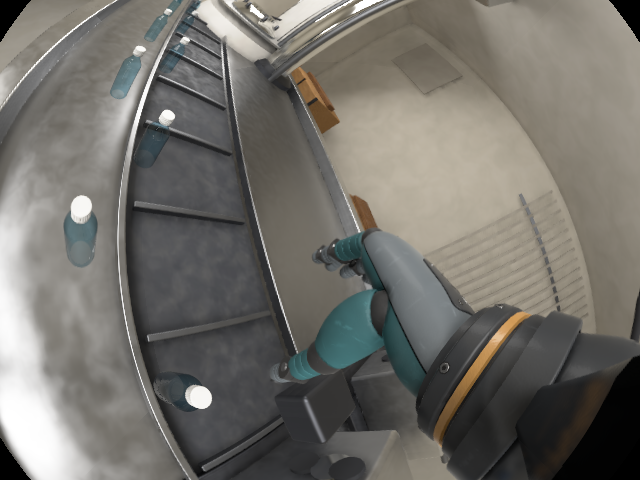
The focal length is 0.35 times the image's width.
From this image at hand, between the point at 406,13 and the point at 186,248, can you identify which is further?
the point at 406,13

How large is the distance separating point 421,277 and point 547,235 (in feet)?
10.512

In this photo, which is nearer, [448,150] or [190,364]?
[190,364]

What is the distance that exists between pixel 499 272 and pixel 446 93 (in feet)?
8.455

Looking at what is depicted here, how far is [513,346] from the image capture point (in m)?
0.040

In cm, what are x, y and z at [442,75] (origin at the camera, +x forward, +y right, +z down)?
(243.2, 185.0, -248.4)

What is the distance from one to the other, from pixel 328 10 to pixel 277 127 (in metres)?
1.248

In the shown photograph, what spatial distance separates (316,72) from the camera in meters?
3.597

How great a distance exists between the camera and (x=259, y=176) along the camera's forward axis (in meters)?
0.819

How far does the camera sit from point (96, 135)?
304 mm

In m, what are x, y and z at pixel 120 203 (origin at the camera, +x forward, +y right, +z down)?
(0.300, -0.368, -0.067)

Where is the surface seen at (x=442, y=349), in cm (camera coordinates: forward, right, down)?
(6.0, 4.0, 3.5)

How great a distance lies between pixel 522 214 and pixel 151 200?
3251mm

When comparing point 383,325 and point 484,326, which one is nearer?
point 484,326

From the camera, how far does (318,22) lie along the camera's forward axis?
1.134 meters

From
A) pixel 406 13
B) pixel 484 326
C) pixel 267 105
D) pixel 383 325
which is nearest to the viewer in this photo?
pixel 484 326

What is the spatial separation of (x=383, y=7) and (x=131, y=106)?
1.656 m

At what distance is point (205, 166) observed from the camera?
582 millimetres

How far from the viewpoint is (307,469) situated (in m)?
0.241

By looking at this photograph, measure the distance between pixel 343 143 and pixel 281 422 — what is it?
3531 millimetres

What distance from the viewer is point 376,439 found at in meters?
0.295

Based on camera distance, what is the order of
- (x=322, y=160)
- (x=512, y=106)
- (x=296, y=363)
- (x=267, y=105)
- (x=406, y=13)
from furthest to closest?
(x=406, y=13)
(x=512, y=106)
(x=322, y=160)
(x=267, y=105)
(x=296, y=363)

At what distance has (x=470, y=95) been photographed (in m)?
2.275
